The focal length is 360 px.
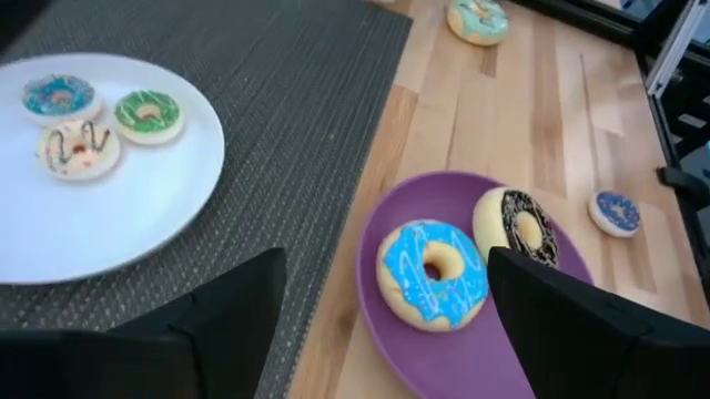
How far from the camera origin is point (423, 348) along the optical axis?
24.8 cm

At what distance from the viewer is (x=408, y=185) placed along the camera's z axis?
0.294 meters

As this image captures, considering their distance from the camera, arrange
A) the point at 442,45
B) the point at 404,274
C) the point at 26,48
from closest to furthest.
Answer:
1. the point at 404,274
2. the point at 26,48
3. the point at 442,45

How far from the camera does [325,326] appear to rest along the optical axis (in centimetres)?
24.8

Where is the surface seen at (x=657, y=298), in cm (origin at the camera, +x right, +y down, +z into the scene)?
(27.5, 8.7, 32.6)

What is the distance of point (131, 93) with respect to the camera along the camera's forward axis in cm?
28.4

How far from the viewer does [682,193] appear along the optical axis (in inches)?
16.30

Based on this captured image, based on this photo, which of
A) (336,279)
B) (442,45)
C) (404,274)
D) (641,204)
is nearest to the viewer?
(404,274)

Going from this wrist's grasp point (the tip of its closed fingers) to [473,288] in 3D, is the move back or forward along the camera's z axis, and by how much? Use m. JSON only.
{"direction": "forward", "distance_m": 0.140}

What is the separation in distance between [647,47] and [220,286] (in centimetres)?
73.4

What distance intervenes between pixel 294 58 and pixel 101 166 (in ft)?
0.704

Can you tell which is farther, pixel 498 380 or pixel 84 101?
pixel 84 101

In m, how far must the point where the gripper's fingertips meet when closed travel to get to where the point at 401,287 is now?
0.136

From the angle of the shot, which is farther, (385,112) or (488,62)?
(488,62)

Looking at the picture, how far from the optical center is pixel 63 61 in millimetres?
283

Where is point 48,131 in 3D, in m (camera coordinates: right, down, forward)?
(-0.217, -0.051, 0.249)

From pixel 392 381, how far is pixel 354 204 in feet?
0.451

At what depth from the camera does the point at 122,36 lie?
0.340m

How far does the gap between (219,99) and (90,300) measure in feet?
0.635

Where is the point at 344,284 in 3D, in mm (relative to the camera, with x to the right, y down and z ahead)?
(-10, 59, 266)

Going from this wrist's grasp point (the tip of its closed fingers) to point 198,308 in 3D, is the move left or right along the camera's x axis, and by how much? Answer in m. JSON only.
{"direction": "left", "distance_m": 0.040}

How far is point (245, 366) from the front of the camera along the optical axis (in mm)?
79

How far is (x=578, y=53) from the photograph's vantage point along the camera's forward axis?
52.7 centimetres

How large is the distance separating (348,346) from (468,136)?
249 millimetres

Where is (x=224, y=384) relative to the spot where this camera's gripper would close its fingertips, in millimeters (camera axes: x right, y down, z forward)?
(-36, 16, -40)

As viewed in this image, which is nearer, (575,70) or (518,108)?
(518,108)

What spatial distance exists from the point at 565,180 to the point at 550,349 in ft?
1.171
